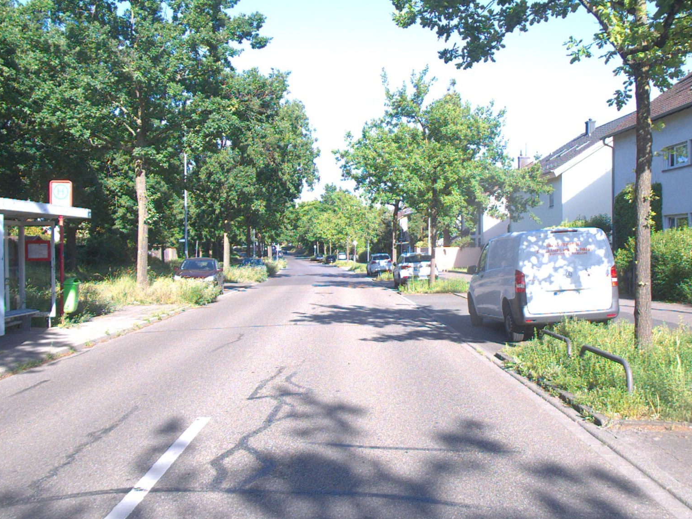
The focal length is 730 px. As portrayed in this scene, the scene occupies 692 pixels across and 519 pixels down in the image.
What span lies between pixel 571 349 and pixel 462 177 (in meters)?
18.7

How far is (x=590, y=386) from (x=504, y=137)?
22654 millimetres

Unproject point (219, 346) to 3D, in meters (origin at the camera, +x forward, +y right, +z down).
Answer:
(12.77, -2.18, 1.43)

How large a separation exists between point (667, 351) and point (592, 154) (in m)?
40.0

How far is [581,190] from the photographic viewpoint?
45.4m

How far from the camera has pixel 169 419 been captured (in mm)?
6995

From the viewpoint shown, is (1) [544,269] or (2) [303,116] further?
(2) [303,116]

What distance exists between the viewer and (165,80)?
22.6 meters

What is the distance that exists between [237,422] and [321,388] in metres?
1.81

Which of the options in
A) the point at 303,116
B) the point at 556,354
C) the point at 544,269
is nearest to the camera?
the point at 556,354

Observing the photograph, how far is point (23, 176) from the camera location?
3378 cm

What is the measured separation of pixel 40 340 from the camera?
1406cm

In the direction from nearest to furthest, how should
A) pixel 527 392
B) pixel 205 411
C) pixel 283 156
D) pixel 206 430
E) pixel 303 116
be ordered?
pixel 206 430, pixel 205 411, pixel 527 392, pixel 283 156, pixel 303 116

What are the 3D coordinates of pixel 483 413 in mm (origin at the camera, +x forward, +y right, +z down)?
(7189, 1357, 1449)

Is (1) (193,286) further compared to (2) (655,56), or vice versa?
(1) (193,286)

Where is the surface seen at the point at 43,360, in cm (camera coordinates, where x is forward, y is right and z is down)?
(1175, -474, 151)

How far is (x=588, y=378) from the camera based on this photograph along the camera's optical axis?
8077 millimetres

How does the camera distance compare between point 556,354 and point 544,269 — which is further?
point 544,269

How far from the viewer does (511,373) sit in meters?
9.65

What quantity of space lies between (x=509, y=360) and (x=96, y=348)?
7702 mm

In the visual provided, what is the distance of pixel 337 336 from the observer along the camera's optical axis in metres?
13.9

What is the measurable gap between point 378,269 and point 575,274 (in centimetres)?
4318

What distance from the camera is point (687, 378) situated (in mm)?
6593
